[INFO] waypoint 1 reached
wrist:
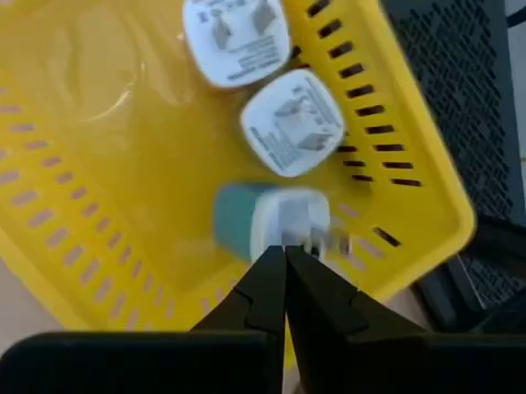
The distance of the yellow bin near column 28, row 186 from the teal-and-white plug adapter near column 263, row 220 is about 73mm.
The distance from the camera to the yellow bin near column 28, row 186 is 104mm.
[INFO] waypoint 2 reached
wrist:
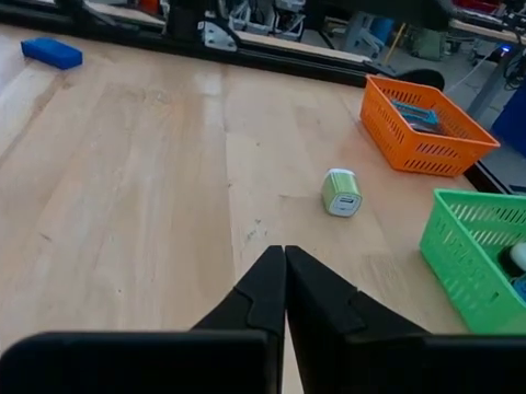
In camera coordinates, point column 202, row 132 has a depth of 389mm.
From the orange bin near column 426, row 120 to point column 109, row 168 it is 393mm.
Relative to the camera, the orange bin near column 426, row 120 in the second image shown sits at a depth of 474mm.
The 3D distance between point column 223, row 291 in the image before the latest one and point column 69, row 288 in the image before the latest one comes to 67mm.
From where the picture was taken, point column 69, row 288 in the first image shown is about 97mm away.
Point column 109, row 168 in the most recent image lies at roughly 309mm from the camera.
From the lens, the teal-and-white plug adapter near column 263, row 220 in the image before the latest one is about 119mm away.
